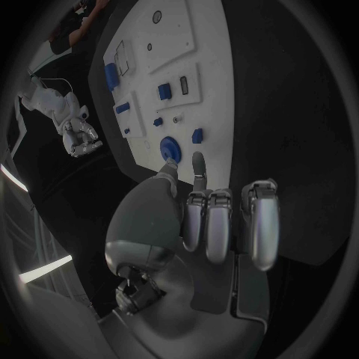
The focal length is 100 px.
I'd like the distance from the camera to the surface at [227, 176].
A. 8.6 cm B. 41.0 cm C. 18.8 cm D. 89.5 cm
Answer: C. 18.8 cm
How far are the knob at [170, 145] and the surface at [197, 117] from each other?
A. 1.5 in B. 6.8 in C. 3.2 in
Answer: C. 3.2 in
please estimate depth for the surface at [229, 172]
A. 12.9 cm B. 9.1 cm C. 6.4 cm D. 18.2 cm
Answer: D. 18.2 cm
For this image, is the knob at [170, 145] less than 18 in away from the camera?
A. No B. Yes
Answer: B. Yes
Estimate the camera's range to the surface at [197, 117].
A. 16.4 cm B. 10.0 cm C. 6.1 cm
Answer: A. 16.4 cm
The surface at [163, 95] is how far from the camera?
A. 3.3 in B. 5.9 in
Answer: B. 5.9 in
